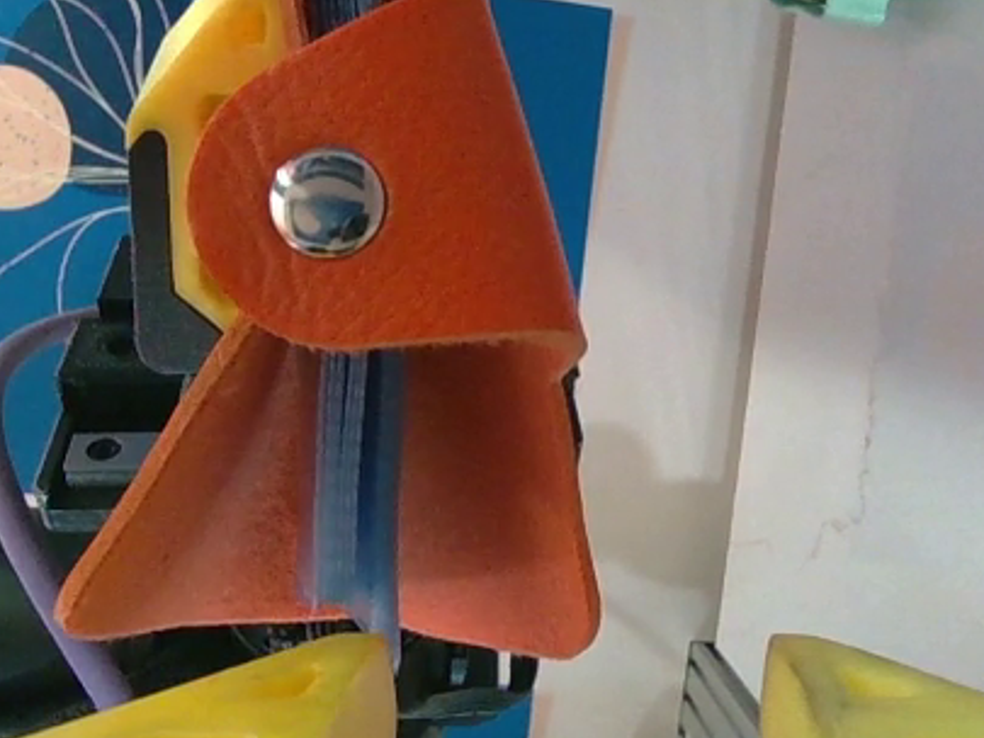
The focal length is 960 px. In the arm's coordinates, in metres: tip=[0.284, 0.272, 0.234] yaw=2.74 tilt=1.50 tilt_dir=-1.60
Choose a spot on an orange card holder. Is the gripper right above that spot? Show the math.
Orange card holder: at (399, 168)
Spot straight below the gripper: (577, 678)
Offset right in the picture ~ 0.033 m, ignoring height (the point only appears left of the landing spot because of the viewpoint)
Offset up in the picture ~ 0.032 m
Picture right, in the arm's axes = (cos(yaw), sin(yaw)) = (cos(2.74), sin(2.74)) = (-0.920, 0.391)
Picture up, in the arm's axes = (-sin(yaw), cos(yaw)) = (-0.391, -0.920)
Move = offset right * picture right + offset up * picture up = 0.033 * (-0.920, 0.391) + 0.032 * (-0.391, -0.920) = (-0.043, -0.017) m
New position = tip + move = (0.284, 0.272) + (-0.043, -0.017) = (0.241, 0.255) m
Length of the move = sqrt((-0.043)**2 + (-0.017)**2) = 0.046 m
Lined up (within 0.02 m)? 0.046 >= 0.02, so no
